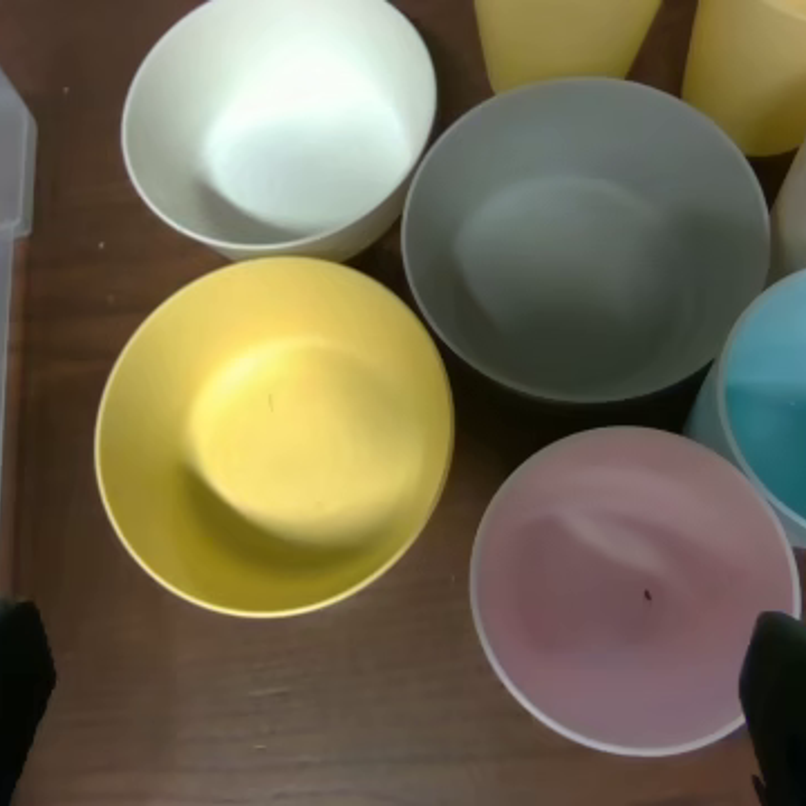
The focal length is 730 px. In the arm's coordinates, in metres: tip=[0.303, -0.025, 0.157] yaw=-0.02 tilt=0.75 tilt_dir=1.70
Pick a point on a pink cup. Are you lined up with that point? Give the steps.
Pink cup: at (632, 560)
Going straight down, the gripper lands at: (450, 644)
Offset right in the picture ~ 0.062 m
Offset up in the picture ~ 0.028 m
Picture right, in the arm's axes = (cos(yaw), sin(yaw)) = (cos(-0.02), sin(-0.02)) = (1.000, -0.020)
Picture up, in the arm's axes = (-sin(yaw), cos(yaw)) = (0.020, 1.000)
Move = offset right * picture right + offset up * picture up = 0.062 * (1.000, -0.020) + 0.028 * (0.020, 1.000) = (0.063, 0.027) m
Target = tip + move = (0.303, -0.025) + (0.063, 0.027) = (0.366, 0.002) m
Length of the move = sqrt(0.063**2 + 0.027**2) = 0.069 m
Lined up (within 0.02 m)? 0.069 >= 0.02, so no
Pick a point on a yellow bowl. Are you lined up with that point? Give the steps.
Yellow bowl: at (274, 435)
Going straight down, the gripper lands at: (450, 644)
Offset right in the picture ~ -0.066 m
Offset up in the picture ~ 0.076 m
Picture right, in the arm's axes = (cos(yaw), sin(yaw)) = (cos(-0.02), sin(-0.02)) = (1.000, -0.020)
Picture up, in the arm's axes = (-sin(yaw), cos(yaw)) = (0.020, 1.000)
Move = offset right * picture right + offset up * picture up = -0.066 * (1.000, -0.020) + 0.076 * (0.020, 1.000) = (-0.064, 0.077) m
Target = tip + move = (0.303, -0.025) + (-0.064, 0.077) = (0.239, 0.052) m
Length of the move = sqrt((-0.064)**2 + 0.077**2) = 0.100 m
Lined up (within 0.02 m)? 0.100 >= 0.02, so no
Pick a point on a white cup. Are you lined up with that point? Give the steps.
White cup: at (280, 108)
Going straight down, the gripper lands at: (450, 644)
Offset right in the picture ~ -0.068 m
Offset up in the picture ~ 0.222 m
Picture right, in the arm's axes = (cos(yaw), sin(yaw)) = (cos(-0.02), sin(-0.02)) = (1.000, -0.020)
Picture up, in the arm's axes = (-sin(yaw), cos(yaw)) = (0.020, 1.000)
Move = offset right * picture right + offset up * picture up = -0.068 * (1.000, -0.020) + 0.222 * (0.020, 1.000) = (-0.064, 0.223) m
Target = tip + move = (0.303, -0.025) + (-0.064, 0.223) = (0.239, 0.198) m
Length of the move = sqrt((-0.064)**2 + 0.223**2) = 0.232 m
Lined up (within 0.02 m)? 0.232 >= 0.02, so no
